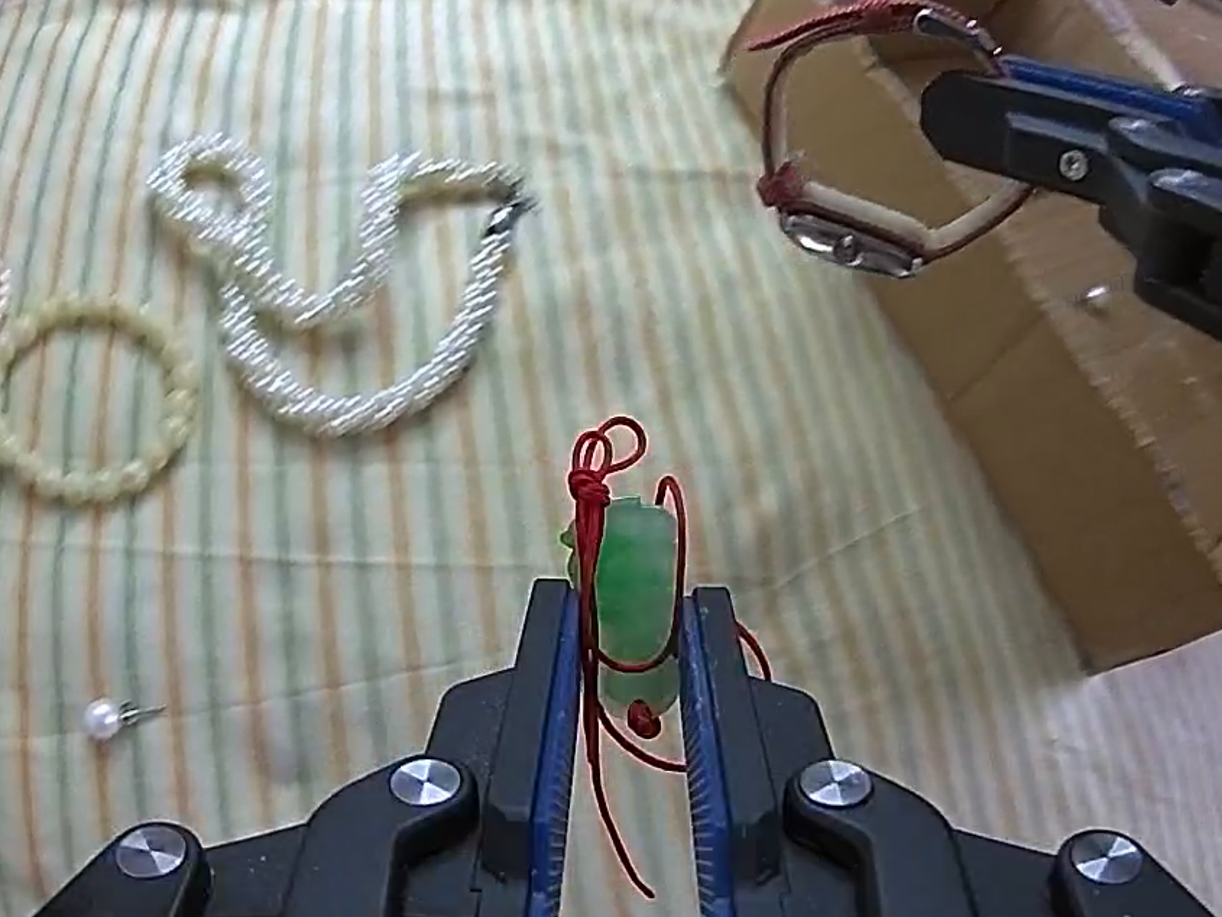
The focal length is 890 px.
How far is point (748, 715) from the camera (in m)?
0.09
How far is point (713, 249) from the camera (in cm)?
27.2
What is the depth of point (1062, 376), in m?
0.22
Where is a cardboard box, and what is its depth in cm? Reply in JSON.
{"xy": [1170, 486], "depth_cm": 19.5}
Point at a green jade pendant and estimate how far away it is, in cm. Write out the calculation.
Pixel: (639, 532)
Edge pixels: (635, 498), (639, 699)
Span in the image = √((639 - 635)² + (699 - 498)²) = 201 px
Real span ≈ 2.8 cm
Depth = focal length × real span / span in the image = 890 × 2.8 / 201 = 12.4 cm
